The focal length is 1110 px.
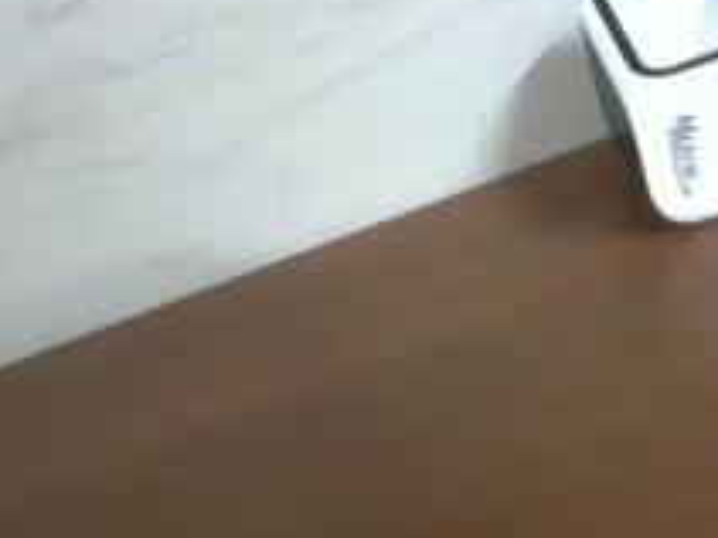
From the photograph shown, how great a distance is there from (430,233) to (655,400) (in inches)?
8.11

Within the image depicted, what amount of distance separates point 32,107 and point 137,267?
0.346ft

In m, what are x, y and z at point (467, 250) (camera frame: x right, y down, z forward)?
(0.052, -0.008, 0.553)

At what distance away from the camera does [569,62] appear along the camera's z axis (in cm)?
62.0

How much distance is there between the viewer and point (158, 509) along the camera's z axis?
43.7cm

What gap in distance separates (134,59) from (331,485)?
279 mm

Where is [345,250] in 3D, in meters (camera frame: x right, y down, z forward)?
(-0.008, -0.009, 0.602)

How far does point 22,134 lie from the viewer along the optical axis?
1.947 ft

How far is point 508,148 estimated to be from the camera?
2.073 ft

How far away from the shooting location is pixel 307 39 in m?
0.596

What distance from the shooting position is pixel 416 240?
0.581 metres

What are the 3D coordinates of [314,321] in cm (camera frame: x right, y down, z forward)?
(-2.2, 2.6, 53.7)

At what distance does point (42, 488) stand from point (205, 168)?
21.1 cm

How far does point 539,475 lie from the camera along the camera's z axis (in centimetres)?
38.3

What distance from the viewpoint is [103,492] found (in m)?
0.462

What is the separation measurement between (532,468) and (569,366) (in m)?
0.061

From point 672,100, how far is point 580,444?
7.17 inches

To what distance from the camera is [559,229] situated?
0.541 metres
